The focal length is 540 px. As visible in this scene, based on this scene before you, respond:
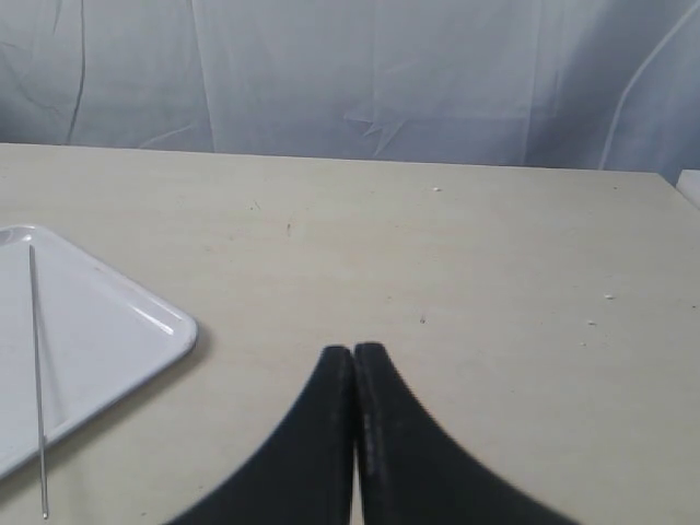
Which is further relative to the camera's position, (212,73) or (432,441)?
(212,73)

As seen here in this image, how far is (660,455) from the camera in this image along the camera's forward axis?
0.31 meters

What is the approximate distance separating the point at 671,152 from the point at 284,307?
0.66 meters

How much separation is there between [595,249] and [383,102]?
42.5cm

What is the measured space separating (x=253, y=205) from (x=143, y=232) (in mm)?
117

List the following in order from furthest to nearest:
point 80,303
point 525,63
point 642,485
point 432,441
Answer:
1. point 525,63
2. point 80,303
3. point 642,485
4. point 432,441

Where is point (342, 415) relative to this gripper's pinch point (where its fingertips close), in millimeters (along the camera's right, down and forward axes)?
(-2, -5, -33)

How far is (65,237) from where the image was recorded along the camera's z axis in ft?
1.72

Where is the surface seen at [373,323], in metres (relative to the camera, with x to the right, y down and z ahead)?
(0.019, 0.063, 0.409)

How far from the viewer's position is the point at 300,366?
1.199 ft

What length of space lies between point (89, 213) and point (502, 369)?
443mm

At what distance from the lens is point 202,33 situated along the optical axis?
2.724ft

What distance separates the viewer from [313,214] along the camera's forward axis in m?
0.57

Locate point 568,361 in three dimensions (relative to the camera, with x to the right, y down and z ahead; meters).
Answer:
(0.153, 0.085, 0.378)

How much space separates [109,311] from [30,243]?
0.512 ft

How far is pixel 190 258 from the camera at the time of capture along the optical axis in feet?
1.61

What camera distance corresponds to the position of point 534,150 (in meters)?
0.82

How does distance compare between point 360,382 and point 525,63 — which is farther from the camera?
point 525,63

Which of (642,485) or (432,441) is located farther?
(642,485)

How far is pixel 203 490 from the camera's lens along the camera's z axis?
28.5 cm

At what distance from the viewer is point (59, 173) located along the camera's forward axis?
66.7cm

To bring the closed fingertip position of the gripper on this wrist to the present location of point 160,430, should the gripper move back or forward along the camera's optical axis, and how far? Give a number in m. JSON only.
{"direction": "forward", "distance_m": 0.196}

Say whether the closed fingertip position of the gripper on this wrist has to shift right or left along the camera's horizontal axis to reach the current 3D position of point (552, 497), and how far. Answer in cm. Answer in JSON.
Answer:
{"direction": "right", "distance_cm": 10.7}

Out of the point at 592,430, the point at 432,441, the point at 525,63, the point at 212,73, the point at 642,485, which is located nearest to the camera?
the point at 432,441

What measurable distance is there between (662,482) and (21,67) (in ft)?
3.44

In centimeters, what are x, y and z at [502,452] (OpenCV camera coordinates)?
(8.8, 12.2, 31.1)

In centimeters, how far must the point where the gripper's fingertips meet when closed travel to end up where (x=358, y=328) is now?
28.5
